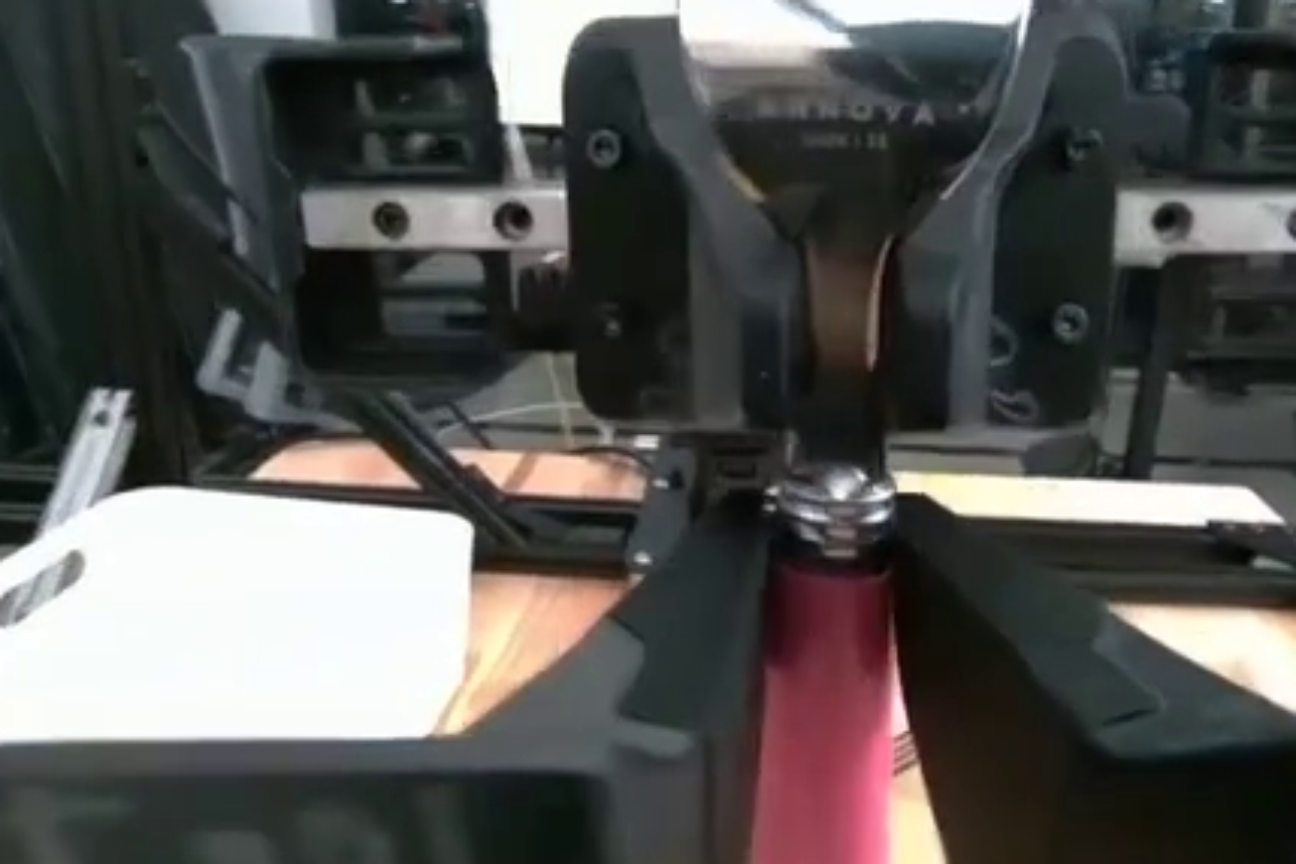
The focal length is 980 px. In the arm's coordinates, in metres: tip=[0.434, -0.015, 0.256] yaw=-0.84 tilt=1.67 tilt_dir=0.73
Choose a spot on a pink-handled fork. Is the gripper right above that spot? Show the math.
Pink-handled fork: at (817, 678)
Where the gripper would land: (840, 525)
Gap right in the image: about -0.002 m
Gap up in the image: about -0.013 m
Image right, in the arm's axes = (cos(yaw), sin(yaw)) = (cos(-0.84), sin(-0.84)) = (0.667, -0.745)
Image up, in the arm's axes = (-sin(yaw), cos(yaw)) = (0.745, 0.667)
Move = gap right * image right + gap up * image up = -0.002 * (0.667, -0.745) + (-0.013) * (0.745, 0.667) = (-0.011, -0.007) m
New position = tip + move = (0.434, -0.015) + (-0.011, -0.007) = (0.423, -0.022) m
Distance to move = sqrt((-0.011)^2 + (-0.007)^2) = 0.013 m
Lined up (within 0.02 m)? 0.013 < 0.02, so yes
